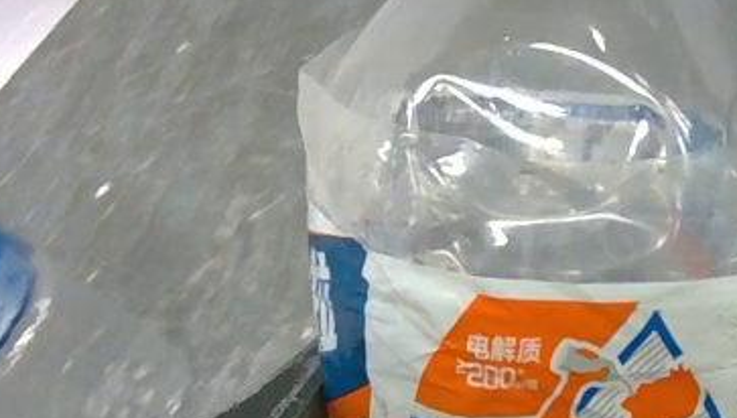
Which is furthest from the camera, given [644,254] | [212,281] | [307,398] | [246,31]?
[246,31]

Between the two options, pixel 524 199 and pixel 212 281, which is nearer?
pixel 524 199

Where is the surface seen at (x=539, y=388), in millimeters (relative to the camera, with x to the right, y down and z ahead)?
(18, 19, 93)

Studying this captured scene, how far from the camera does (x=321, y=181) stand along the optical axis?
0.319ft

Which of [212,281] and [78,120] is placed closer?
[212,281]

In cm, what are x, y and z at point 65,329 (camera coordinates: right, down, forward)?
(-11.3, 4.7, 36.5)

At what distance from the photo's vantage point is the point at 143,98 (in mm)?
544

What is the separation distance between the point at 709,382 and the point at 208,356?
0.35 meters

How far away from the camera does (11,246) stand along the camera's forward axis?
34.9 cm

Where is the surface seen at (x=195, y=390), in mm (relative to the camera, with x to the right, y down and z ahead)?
(-75, 82, 415)

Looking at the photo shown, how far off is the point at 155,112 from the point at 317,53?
0.348 ft

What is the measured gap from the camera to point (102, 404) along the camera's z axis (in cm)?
40.1

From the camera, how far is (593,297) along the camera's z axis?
0.286 feet

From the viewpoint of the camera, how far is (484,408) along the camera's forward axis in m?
0.10

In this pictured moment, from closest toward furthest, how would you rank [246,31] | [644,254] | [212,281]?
[644,254], [212,281], [246,31]

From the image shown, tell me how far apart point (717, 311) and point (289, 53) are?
1.417 feet

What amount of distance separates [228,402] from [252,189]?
0.369ft

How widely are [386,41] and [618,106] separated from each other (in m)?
0.03

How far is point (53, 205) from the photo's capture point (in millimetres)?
534

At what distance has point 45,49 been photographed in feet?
2.04

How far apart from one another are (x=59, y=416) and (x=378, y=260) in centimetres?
32.6

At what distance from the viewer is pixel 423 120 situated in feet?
0.29
